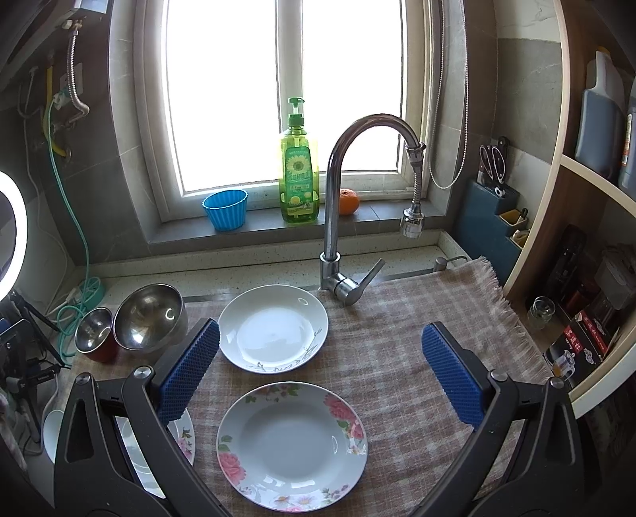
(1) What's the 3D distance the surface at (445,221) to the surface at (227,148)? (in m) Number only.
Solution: 0.622
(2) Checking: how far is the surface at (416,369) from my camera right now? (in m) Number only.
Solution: 0.325
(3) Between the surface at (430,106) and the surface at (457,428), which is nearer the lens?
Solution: surface at (457,428)
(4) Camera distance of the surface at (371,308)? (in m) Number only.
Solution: 0.433
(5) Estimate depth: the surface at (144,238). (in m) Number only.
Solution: 0.506
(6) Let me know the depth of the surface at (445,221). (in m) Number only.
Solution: 0.617
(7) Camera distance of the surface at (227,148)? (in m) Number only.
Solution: 0.571
